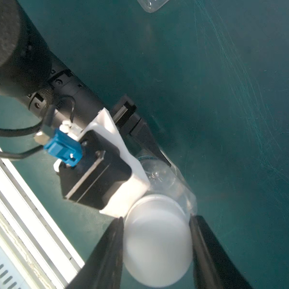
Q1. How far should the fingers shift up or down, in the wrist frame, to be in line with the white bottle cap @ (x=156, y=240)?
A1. 2 millimeters down

